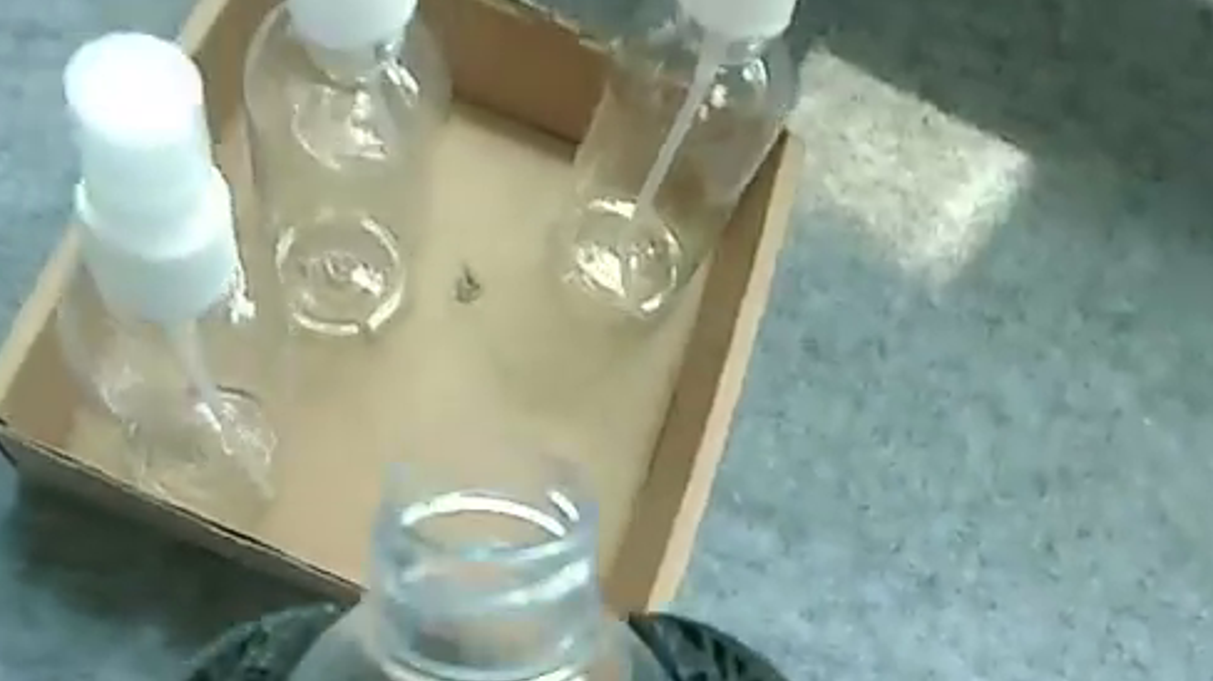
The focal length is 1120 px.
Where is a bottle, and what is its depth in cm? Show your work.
Position in the image: (346, 80)
Opposite edges: (244, 80), (448, 80)
Size in the image = 448 − 244 = 204 px
Actual size ≈ 4.0 cm
Depth = focal length × actual size ÷ size in the image = 1120 × 4.0 ÷ 204 = 22.0 cm
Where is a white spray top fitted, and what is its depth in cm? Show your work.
Position in the image: (155, 205)
Opposite edges: (75, 189), (215, 167)
Size in the image = √((215 − 75)² + (189 − 167)²) = 142 px
Actual size ≈ 1.9 cm
Depth = focal length × actual size ÷ size in the image = 1120 × 1.9 ÷ 142 = 15.0 cm
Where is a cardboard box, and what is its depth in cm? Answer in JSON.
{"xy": [645, 416], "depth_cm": 30.1}
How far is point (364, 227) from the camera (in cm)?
24.8
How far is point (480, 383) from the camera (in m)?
0.30
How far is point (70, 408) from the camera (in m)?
0.27
